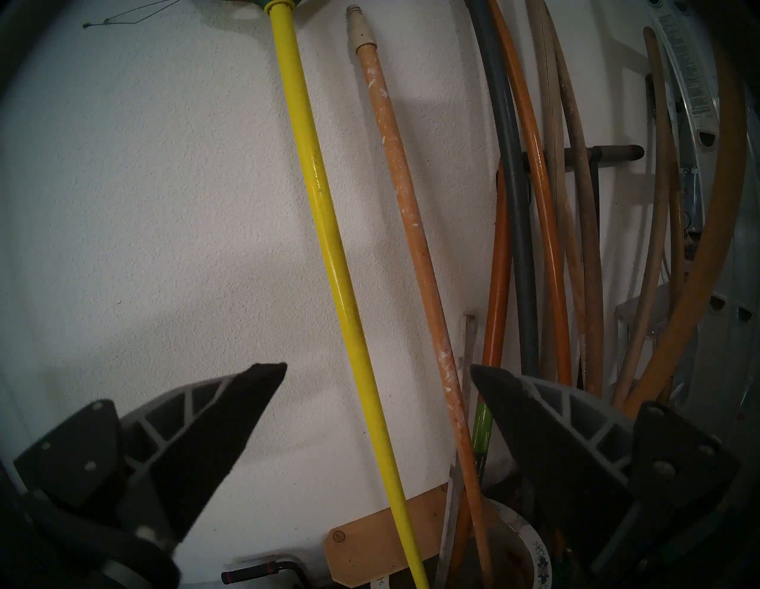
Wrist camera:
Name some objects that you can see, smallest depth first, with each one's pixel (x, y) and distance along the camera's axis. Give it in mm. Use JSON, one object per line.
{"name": "yellow pole", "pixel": [295, 89], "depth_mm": 267}
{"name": "orange pole", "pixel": [360, 35], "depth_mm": 316}
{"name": "orange pole", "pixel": [554, 266], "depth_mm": 410}
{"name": "wooden board", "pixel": [357, 552], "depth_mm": 523}

